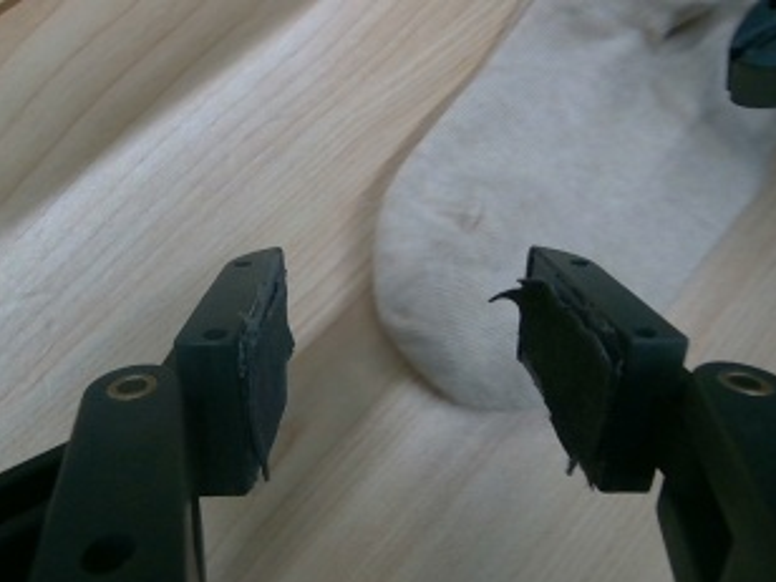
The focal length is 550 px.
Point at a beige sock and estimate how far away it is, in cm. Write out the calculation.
Location: (593, 157)
Edge pixels: (463, 93), (690, 274)
Size in pixels = √((690 − 463)² + (274 − 93)²) = 290 px
Actual size ≈ 8.6 cm
Depth = focal length × actual size / size in pixels = 550 × 8.6 / 290 = 16.3 cm
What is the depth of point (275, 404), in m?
0.092
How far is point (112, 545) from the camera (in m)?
0.051
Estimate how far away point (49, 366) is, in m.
0.123
